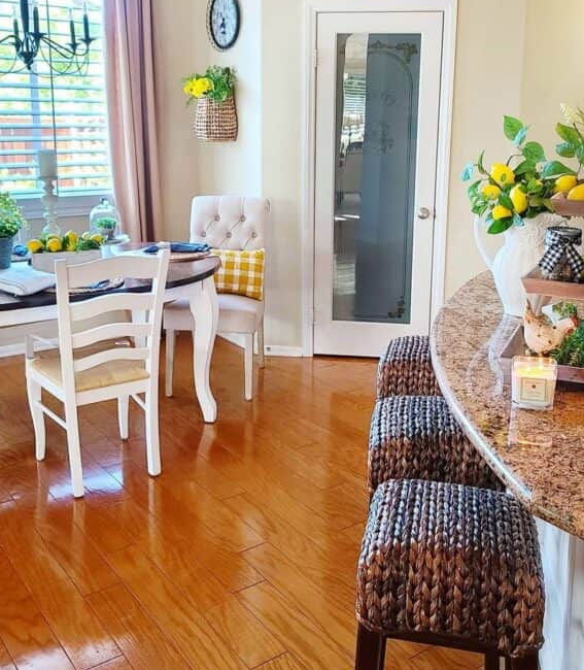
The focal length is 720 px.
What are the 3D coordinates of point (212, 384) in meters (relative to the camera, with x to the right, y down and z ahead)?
(-0.46, 0.29, 4.24)

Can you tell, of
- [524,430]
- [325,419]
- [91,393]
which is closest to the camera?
[524,430]

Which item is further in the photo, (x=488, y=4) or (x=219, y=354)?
(x=219, y=354)

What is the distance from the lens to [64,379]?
2.86 m

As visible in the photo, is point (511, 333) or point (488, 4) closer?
point (511, 333)

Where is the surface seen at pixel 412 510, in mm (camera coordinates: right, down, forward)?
(246, 356, 1493)

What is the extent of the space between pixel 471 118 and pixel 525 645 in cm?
337

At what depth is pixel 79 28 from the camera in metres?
4.47

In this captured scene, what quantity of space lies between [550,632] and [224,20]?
3955mm

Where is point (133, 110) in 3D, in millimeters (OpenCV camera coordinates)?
(-1015, -1435, 4589)

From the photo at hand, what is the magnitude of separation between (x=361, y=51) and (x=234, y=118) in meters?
0.92

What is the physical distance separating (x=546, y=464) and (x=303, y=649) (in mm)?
1243

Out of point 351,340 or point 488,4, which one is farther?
point 351,340

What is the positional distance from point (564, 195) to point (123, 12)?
3.70 metres

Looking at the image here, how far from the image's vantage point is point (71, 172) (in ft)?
15.2

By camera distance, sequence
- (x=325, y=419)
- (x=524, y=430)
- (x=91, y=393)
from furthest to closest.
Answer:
(x=325, y=419)
(x=91, y=393)
(x=524, y=430)

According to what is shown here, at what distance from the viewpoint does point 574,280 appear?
1.56m

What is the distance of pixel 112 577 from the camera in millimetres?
2480

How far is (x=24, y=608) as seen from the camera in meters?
2.33

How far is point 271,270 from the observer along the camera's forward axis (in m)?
4.63

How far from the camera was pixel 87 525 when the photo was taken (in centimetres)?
280

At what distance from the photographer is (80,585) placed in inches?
96.0

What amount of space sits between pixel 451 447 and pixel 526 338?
0.42 meters
